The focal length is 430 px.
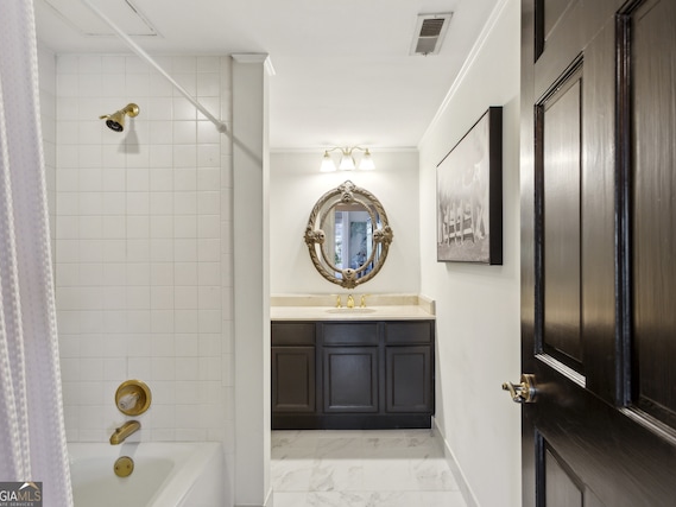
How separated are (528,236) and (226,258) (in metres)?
1.45

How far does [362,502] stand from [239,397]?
91 cm

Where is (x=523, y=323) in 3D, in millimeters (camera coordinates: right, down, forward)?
(463, 175, 1074)

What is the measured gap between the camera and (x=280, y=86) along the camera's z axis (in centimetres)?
243

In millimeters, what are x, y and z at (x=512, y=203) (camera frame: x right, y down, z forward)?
(664, -190, 1637)

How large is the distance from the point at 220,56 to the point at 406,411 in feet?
8.58

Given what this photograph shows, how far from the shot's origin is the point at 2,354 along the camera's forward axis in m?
0.43

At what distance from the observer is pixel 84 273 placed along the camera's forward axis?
2.10 metres

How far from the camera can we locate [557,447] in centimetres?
86

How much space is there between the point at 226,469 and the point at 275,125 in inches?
88.3

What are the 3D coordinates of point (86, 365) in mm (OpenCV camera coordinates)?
(-1200, 533, 2098)

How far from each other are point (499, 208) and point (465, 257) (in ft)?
1.42

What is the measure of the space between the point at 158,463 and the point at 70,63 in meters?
1.91

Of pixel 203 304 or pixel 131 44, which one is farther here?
pixel 203 304

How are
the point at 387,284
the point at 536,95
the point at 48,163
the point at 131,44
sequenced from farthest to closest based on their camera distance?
the point at 387,284 → the point at 48,163 → the point at 131,44 → the point at 536,95

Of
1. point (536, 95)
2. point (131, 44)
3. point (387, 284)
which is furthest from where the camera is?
point (387, 284)

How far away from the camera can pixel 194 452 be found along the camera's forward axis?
197cm

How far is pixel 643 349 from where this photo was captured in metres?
0.60

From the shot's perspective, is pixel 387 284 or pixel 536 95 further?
pixel 387 284

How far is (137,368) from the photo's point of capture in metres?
2.09

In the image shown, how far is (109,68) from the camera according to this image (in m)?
2.09

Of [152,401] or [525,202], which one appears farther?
[152,401]

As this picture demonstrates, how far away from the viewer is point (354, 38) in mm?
1893
